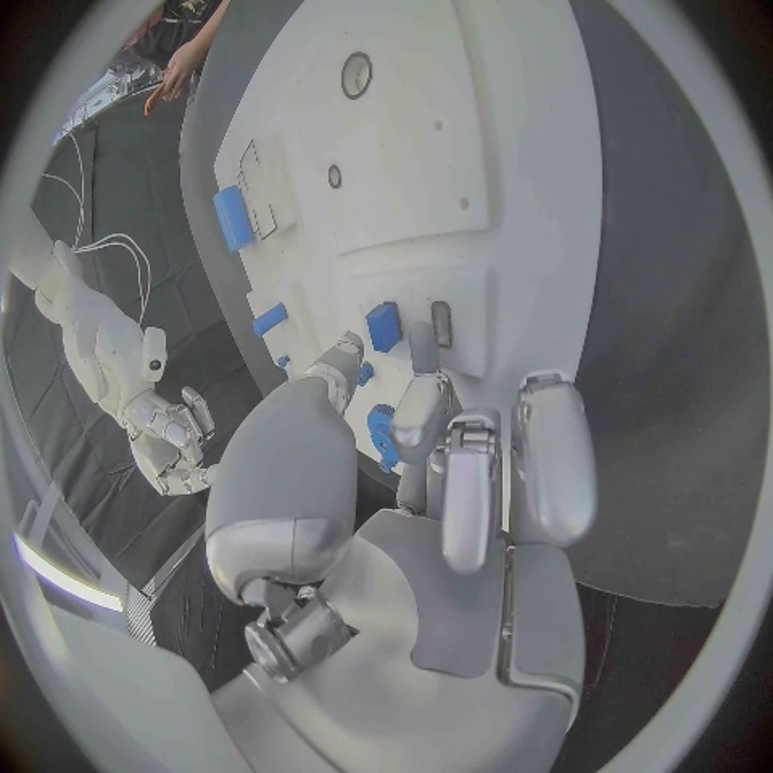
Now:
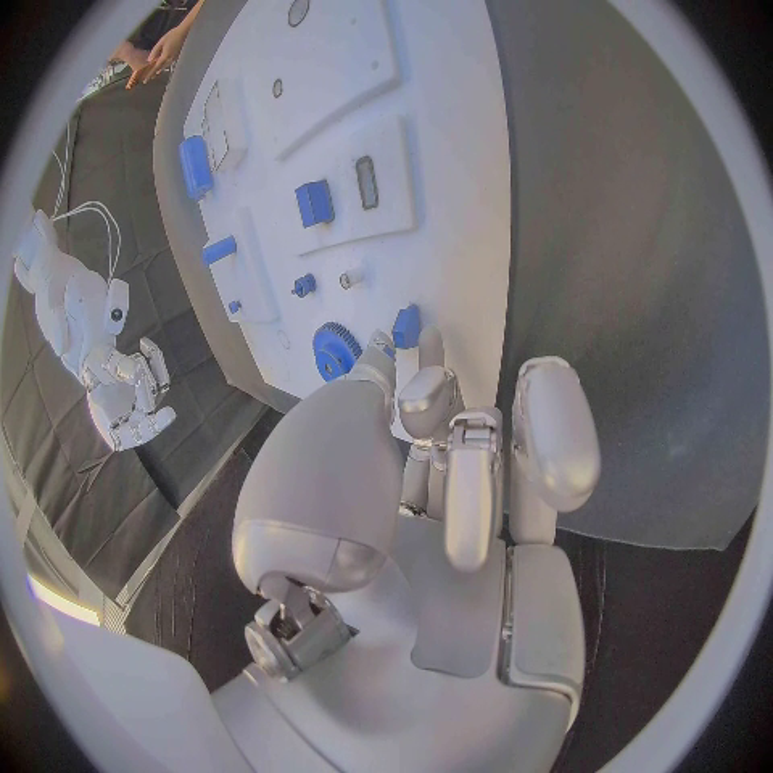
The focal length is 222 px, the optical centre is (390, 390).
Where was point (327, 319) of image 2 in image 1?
[380, 402]
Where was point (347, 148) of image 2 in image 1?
[422, 282]
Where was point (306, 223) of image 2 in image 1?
[377, 348]
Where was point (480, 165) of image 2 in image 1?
[555, 340]
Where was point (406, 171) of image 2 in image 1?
[484, 330]
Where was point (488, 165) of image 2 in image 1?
[562, 341]
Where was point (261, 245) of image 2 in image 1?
[315, 320]
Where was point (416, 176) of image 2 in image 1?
[491, 330]
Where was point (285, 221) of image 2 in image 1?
[345, 314]
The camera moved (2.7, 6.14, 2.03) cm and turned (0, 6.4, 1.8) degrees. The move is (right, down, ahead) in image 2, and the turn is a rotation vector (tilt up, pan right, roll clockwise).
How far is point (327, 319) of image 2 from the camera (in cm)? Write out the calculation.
In image 1: (380, 402)
Lens distortion: too large to triangulate
Estimated depth: about 18.8 cm
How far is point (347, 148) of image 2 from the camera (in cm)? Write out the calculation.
In image 1: (422, 282)
Lens distortion: too large to triangulate
Estimated depth: about 9.4 cm
